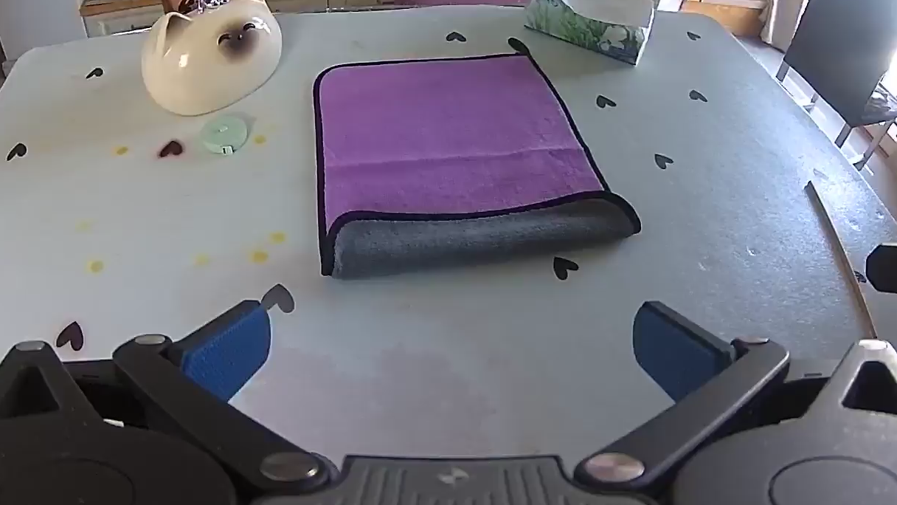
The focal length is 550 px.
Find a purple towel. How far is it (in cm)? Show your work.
Pixel: (442, 160)
Edge pixels: (318, 172), (588, 154)
Size in the image = sqrt((588 - 318)**2 + (172 - 154)**2) = 271 px
Physical size ~ 29.0 cm
Depth = focal length * physical size / size in the image = 550 * 29.0 / 271 = 58.9 cm
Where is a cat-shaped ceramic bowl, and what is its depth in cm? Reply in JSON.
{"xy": [204, 60], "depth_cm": 54.6}
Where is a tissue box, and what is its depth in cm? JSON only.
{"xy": [606, 20], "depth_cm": 71.1}
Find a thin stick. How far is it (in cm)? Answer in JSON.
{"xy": [811, 190], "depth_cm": 60.1}
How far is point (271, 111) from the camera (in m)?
0.597
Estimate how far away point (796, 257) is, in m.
0.519
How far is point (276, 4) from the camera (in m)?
1.912
